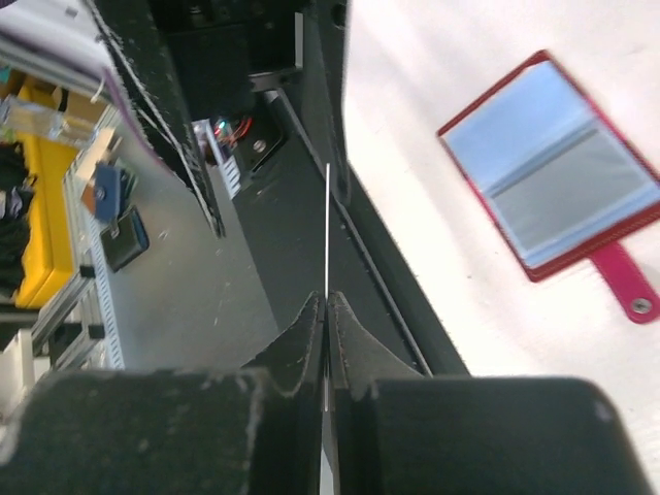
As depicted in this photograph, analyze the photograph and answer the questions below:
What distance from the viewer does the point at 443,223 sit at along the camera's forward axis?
34.8cm

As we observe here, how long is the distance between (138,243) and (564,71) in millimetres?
592

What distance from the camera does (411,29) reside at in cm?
39.2

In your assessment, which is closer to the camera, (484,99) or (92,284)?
(484,99)

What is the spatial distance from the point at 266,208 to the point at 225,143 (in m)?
0.134

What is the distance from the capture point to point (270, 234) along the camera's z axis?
0.470 meters

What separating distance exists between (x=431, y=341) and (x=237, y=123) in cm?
36.5

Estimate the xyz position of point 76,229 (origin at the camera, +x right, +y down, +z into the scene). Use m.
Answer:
(-0.526, -0.049, 0.824)

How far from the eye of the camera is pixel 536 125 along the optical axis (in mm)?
306

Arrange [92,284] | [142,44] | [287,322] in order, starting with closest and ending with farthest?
[142,44]
[287,322]
[92,284]

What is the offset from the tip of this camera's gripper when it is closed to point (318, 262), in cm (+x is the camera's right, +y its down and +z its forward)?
(-1.2, -0.8, 27.4)

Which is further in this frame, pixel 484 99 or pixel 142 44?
pixel 484 99

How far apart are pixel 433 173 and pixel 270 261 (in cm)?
20.8

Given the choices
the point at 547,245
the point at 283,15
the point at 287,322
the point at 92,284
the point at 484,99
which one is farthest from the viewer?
the point at 92,284

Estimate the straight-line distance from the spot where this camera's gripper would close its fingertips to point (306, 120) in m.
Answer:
0.111

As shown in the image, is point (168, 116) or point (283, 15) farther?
point (283, 15)

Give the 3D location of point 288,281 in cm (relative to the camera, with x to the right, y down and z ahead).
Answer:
(-4.7, 3.1, 44.4)

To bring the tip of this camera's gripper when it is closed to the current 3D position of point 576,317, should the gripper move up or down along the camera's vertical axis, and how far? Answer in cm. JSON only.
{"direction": "down", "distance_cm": 2.7}

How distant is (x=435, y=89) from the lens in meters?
0.368

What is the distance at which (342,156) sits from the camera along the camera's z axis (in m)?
0.184

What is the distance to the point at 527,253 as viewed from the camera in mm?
295

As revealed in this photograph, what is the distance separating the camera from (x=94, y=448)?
30mm

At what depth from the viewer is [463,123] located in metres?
0.346

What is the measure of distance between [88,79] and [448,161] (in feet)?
2.241

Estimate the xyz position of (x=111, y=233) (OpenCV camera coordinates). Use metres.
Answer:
(-0.371, -0.033, 0.676)

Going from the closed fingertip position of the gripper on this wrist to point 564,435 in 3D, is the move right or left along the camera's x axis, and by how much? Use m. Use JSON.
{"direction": "right", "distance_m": 0.019}

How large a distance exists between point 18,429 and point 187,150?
0.484 ft
